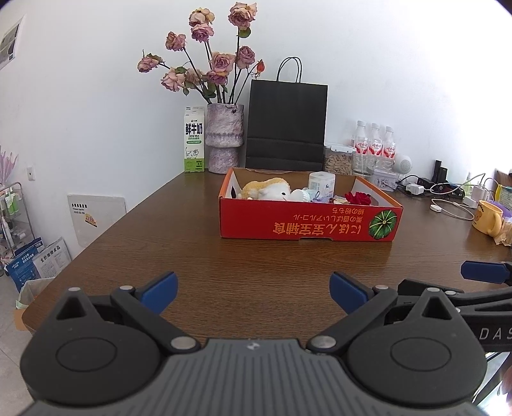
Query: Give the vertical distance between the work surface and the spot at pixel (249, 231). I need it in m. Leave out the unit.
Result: 0.019
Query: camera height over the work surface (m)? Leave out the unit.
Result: 0.196
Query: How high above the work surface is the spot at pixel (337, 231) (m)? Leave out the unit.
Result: 0.023
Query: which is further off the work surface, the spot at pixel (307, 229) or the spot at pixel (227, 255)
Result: spot at pixel (307, 229)
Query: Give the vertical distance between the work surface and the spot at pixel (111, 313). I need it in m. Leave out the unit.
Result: 0.124
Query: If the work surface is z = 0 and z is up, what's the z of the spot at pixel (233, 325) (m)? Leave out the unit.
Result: 0.000
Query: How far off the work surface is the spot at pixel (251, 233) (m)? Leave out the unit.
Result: 0.015
